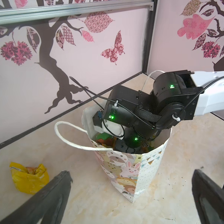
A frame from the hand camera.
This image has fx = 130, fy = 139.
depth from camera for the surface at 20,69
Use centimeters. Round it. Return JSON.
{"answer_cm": 53}
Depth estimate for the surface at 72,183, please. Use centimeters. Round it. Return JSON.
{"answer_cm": 48}
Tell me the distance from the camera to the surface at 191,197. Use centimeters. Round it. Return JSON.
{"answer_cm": 41}
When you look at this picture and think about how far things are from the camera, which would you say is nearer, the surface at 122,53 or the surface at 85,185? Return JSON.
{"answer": "surface at 85,185"}
